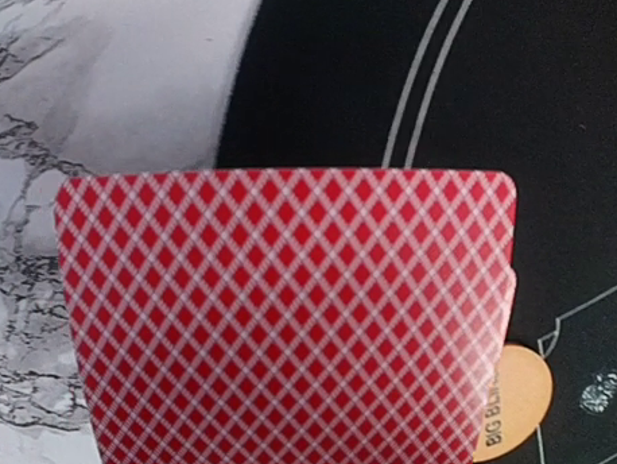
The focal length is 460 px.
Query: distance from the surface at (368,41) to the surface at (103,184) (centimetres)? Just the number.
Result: 8.9
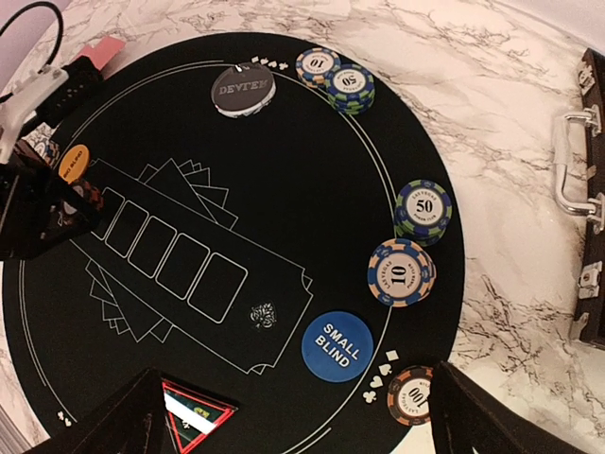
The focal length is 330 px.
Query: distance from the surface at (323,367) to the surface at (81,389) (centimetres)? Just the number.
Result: 22.4
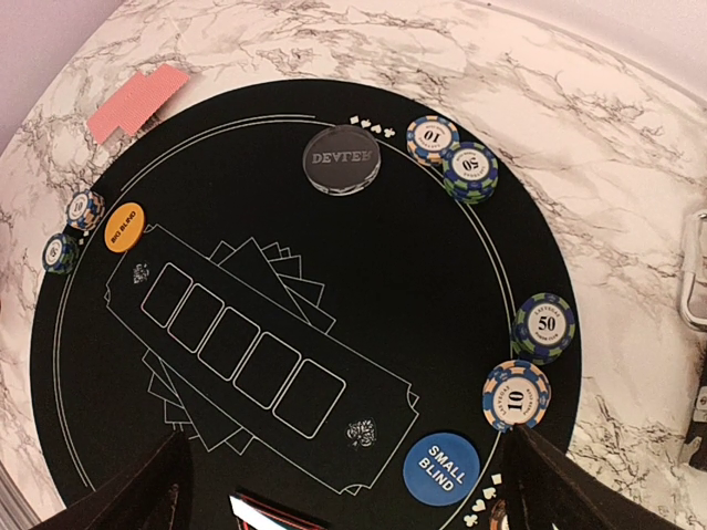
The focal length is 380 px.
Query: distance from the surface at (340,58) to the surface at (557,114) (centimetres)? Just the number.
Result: 21.0
